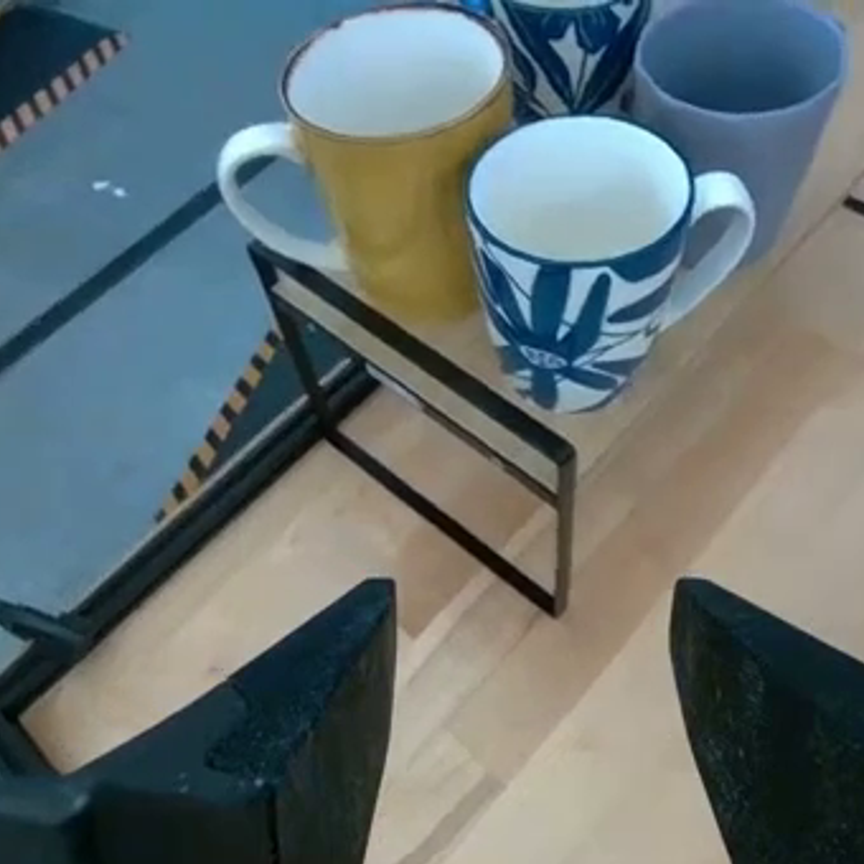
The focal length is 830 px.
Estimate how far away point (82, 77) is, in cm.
221.5
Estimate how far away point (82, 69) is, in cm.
223.3
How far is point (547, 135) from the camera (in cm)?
31.8
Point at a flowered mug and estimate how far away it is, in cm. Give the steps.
Position in the image: (585, 191)
Edge pixels: (494, 334), (669, 146)
Apparent span = sqrt((669 - 494)^2 + (334 - 146)^2) = 257 px
Real span: about 9.7 cm
Distance = focal length * real span / apparent span = 830 * 9.7 / 257 = 31.3 cm
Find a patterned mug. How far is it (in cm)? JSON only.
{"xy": [557, 49], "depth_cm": 42.3}
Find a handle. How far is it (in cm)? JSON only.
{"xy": [263, 141], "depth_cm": 34.4}
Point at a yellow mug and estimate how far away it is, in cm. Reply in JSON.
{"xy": [392, 87], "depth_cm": 33.9}
